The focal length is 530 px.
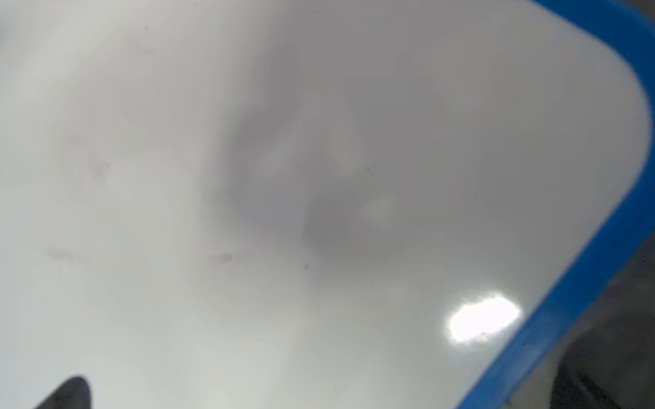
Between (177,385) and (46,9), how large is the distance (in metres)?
0.11

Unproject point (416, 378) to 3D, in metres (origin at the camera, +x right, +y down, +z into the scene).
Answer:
(0.019, 0.033, 0.120)

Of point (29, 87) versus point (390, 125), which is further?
point (29, 87)

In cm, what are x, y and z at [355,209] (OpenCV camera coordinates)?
(0.6, 0.0, 11.4)

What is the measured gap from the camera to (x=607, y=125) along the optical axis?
0.279 feet

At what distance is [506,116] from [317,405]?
8.2 centimetres

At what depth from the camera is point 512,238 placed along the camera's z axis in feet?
0.33

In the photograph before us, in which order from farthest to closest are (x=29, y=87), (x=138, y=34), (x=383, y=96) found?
(x=29, y=87), (x=138, y=34), (x=383, y=96)

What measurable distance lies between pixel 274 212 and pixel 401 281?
0.03 meters

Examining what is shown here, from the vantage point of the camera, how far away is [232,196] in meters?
0.13

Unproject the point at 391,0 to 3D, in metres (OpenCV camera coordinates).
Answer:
(0.012, -0.036, 0.095)

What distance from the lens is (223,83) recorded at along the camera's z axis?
120mm

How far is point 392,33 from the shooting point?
0.318 ft

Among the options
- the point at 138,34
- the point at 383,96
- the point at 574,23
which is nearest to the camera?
the point at 574,23

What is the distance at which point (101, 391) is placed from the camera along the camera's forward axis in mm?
183

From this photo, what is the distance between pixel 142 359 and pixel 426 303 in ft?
0.31

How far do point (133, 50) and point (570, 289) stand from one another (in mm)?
110

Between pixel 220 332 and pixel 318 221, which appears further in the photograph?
pixel 220 332

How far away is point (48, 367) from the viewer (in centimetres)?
19.6

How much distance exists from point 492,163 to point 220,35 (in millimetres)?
64

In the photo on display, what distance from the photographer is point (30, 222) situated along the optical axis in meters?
0.17

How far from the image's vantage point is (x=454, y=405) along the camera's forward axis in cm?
11.8

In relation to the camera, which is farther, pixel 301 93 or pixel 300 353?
pixel 300 353
